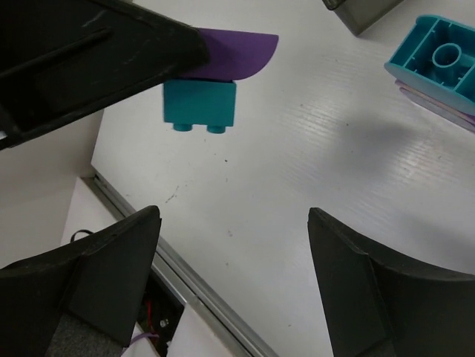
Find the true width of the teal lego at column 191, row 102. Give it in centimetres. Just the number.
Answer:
1.9
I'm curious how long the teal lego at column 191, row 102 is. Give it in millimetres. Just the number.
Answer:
31
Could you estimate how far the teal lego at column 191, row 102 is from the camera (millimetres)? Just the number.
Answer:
126
